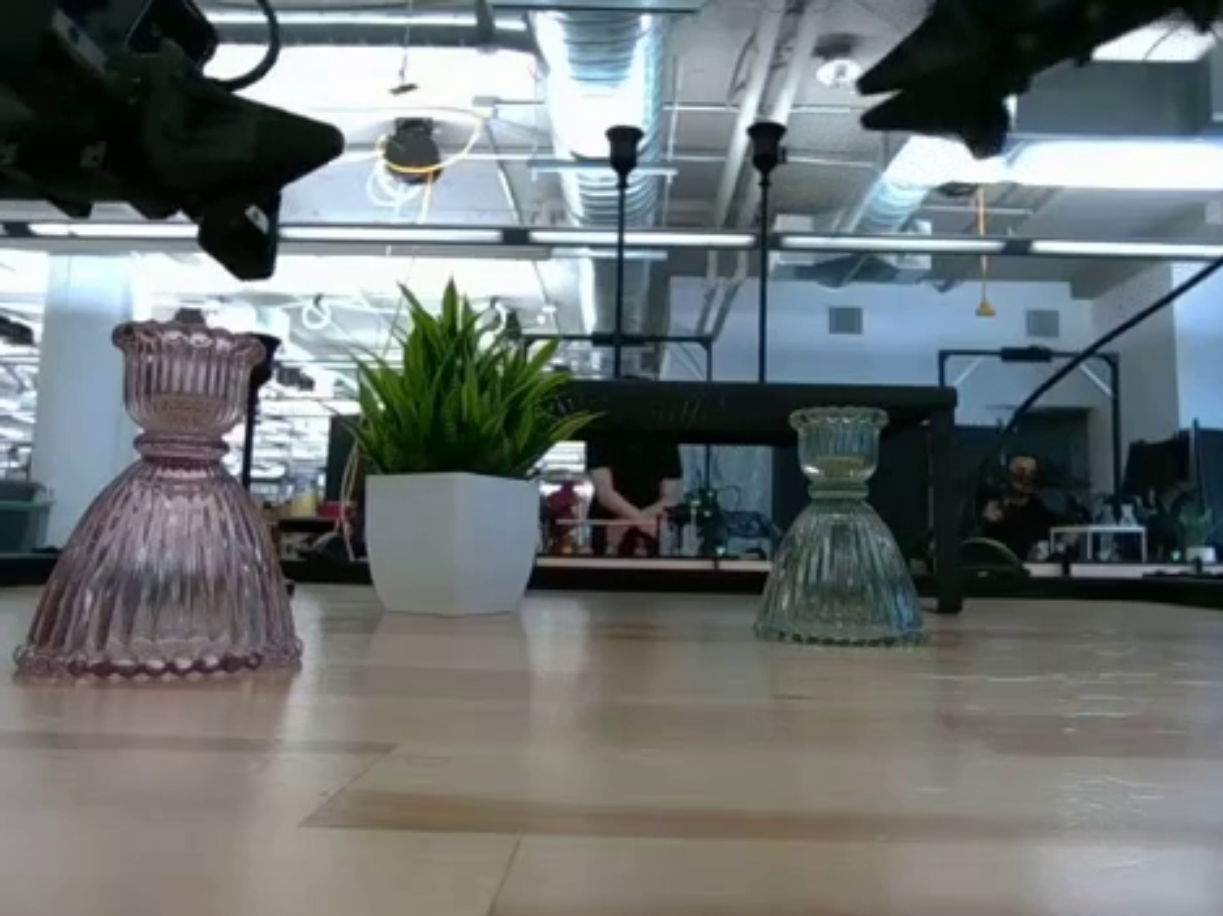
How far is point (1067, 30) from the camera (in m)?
0.526
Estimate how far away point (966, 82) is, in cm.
58.5
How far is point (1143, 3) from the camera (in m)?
0.520
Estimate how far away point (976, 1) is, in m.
0.510
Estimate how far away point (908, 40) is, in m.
0.540
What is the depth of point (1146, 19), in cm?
53.2
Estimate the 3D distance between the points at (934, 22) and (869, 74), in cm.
4.7
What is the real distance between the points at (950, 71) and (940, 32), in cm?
2.8
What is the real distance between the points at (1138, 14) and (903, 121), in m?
0.145
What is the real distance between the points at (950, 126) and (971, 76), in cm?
3.5
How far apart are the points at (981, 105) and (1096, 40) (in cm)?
8.5
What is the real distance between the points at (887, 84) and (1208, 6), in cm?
19.0
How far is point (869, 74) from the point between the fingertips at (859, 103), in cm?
2.4
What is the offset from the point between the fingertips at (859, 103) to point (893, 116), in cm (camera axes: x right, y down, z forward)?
2.6, 0.5, 1.0
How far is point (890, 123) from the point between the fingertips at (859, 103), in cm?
2.9
